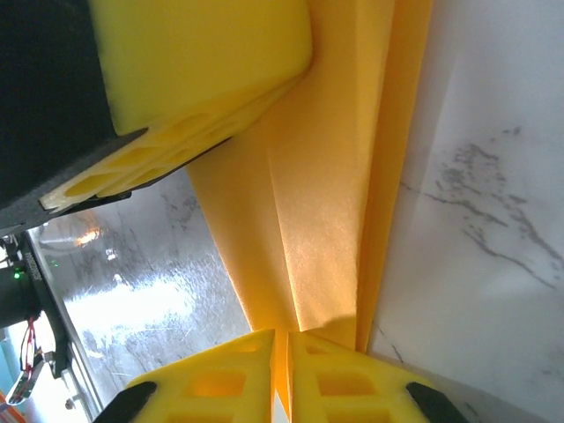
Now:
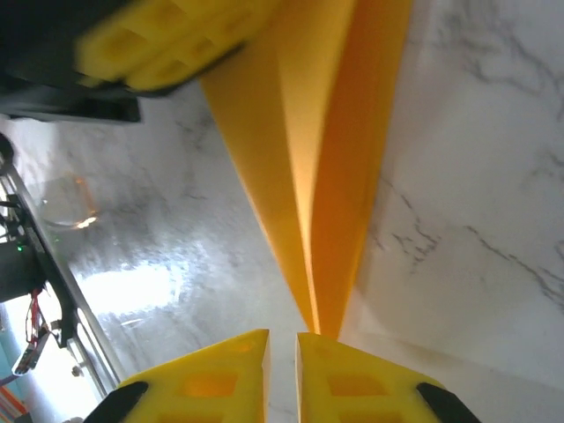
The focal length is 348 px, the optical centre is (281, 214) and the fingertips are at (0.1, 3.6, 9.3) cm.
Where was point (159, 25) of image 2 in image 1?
[129, 162]
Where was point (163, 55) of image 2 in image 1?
[138, 171]
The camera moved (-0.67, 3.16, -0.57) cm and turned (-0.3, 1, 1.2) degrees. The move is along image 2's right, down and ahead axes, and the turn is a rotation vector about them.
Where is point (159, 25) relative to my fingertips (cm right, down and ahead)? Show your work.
Same point in image 1: (129, 162)
Lens distortion: small
Corrected for the turn = (129, 162) rotated by (0.3, -1, -1.2) degrees = (121, 163)
Shift in y = 163 - 25 = 138 px
Pixels from centre = 163 - 214 = -51 px
Depth = (focal length * move down - pixels from centre * move ahead) / shift = (348 * 3.16 - (-51) * (-0.57)) / 138 = (1099.68 - 29.07) / 138 = 1070.61 / 138 = 7.8 cm
Right of the camera = (x - centre x) * depth / focal length = (159 - 281) * 7.8 / 348 = -2.7 cm
Down from the camera = (y - centre y) * depth / focal length = (25 - 214) * 7.8 / 348 = -4.2 cm
Offset = (right, down, depth) - fingertips = (-2.7, -4.2, 7.8) - (0.1, 3.6, 9.3) = (-2.8, -7.8, -1.5) cm
Would closing now pinch that exact spot? no
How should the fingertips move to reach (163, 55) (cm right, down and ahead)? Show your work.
Same point in image 1: (138, 171)
Lens distortion: small
Corrected for the turn = (138, 171) rotated by (0.3, -1, -1.2) degrees = (130, 172)
Shift in y = 172 - 55 = 117 px
Pixels from centre = 172 - 214 = -42 px
Depth = (focal length * move down - pixels from centre * move ahead) / shift = (348 * 3.16 - (-42) * (-0.57)) / 117 = (1099.68 - 23.94) / 117 = 1075.74 / 117 = 9.2 cm
Right of the camera = (x - centre x) * depth / focal length = (163 - 281) * 9.2 / 348 = -3.1 cm
Down from the camera = (y - centre y) * depth / focal length = (55 - 214) * 9.2 / 348 = -4.2 cm
Offset = (right, down, depth) - fingertips = (-3.1, -4.2, 9.2) - (0.1, 3.6, 9.3) = (-3.2, -7.8, -0.1) cm
Would closing now pinch that exact spot? no
